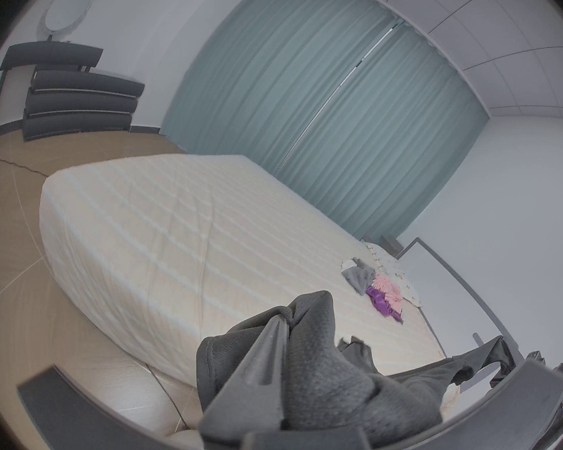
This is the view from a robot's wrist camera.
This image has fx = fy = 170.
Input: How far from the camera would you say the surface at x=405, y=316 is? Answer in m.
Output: ~0.828 metres
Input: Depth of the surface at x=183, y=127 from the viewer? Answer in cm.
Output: ~178.4 centimetres
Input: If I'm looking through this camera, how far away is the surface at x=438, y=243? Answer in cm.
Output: ~127.2 centimetres
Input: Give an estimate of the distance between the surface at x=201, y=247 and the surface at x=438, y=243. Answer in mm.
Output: ~1944 millimetres
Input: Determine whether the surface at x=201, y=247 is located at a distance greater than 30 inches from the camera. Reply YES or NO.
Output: NO
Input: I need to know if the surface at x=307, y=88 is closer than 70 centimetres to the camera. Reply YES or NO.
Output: NO
